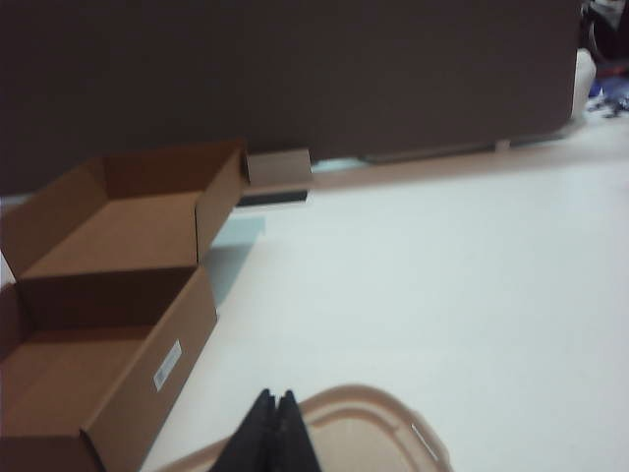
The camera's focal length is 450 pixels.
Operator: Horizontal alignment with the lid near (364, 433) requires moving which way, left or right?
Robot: Should be right.
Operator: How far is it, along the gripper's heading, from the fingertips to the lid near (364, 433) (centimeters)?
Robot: About 11.7 cm, forward only.
